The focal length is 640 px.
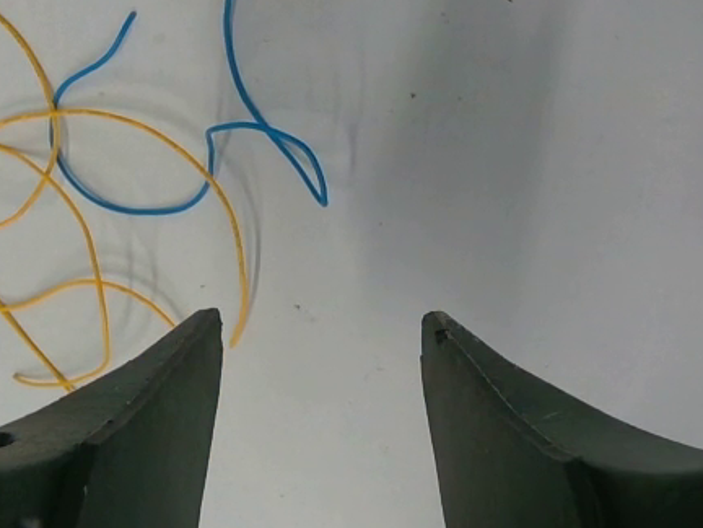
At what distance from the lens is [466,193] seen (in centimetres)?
20.5

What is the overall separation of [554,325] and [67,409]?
0.163 m

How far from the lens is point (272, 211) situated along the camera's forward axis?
228mm

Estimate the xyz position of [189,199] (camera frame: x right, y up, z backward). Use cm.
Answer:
(-6.1, 2.4, -23.6)

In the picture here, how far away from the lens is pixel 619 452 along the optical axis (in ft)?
0.231

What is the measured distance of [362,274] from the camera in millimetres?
226

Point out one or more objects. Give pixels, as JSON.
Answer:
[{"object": "blue strand", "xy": [230, 51]}, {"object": "yellow cable", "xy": [38, 64]}]

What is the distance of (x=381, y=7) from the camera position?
193 mm

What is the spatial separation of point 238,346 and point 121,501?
0.584 ft

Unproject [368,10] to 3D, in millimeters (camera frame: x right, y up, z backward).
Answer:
(5, 78, -194)

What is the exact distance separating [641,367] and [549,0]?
0.117 meters

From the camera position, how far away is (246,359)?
0.254 metres

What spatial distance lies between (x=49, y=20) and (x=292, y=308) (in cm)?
14.0

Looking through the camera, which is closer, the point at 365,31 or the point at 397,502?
the point at 365,31

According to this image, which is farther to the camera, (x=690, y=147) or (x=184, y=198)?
(x=184, y=198)

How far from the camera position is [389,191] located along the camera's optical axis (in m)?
0.212

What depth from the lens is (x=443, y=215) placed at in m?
0.210

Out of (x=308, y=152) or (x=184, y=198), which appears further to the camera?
(x=184, y=198)
